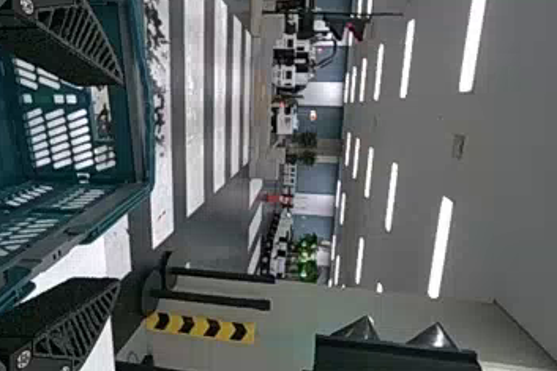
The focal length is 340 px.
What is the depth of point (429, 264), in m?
4.213
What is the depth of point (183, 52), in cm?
285.8
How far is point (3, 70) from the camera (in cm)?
35.4
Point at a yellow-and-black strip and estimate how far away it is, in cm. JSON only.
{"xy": [164, 322], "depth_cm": 245.4}
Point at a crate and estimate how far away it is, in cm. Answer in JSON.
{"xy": [51, 163], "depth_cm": 38.4}
